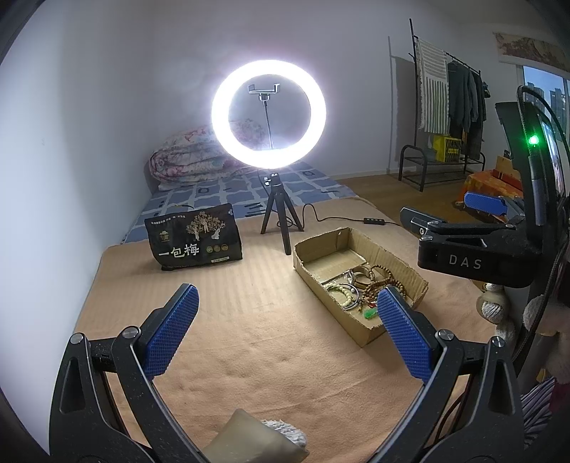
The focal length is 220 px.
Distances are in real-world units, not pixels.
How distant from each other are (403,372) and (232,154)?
0.550 m

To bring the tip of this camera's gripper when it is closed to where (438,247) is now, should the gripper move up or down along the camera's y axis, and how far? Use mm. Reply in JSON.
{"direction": "up", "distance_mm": 22}

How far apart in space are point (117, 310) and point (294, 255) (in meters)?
0.450

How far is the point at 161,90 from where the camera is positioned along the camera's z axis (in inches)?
47.10

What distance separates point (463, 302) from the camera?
0.344m

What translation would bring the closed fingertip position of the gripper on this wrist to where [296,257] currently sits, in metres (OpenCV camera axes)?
(0.021, 0.033, 0.324)

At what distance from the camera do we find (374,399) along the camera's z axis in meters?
0.227

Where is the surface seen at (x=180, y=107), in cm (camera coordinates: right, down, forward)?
(-77.7, -86.2, 131.4)

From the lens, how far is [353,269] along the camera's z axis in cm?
45.8

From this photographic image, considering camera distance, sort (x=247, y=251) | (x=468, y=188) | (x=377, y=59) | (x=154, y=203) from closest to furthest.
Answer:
(x=247, y=251) < (x=154, y=203) < (x=468, y=188) < (x=377, y=59)

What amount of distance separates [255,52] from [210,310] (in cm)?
174.9

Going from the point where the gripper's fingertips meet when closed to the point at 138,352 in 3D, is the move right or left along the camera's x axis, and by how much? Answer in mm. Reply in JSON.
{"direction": "left", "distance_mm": 53}

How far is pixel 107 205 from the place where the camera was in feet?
2.050

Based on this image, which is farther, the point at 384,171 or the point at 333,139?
the point at 384,171

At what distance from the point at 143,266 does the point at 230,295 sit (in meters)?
0.307

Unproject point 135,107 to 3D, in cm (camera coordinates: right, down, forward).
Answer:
(-85.7, -66.7, 89.3)

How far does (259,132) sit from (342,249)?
2.993 feet

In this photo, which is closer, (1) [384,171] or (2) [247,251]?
(2) [247,251]

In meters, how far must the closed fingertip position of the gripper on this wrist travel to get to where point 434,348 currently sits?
0.092

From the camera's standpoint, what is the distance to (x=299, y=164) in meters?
1.430

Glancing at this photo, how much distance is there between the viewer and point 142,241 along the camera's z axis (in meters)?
0.632

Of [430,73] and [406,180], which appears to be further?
[406,180]

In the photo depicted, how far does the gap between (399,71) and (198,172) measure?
2231 millimetres

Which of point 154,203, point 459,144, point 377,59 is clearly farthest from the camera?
point 459,144

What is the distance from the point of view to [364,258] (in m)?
0.503

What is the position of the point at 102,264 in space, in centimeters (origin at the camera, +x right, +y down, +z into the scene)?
(-59.0, 12.9, 51.4)

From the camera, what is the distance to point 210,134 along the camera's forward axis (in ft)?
3.626
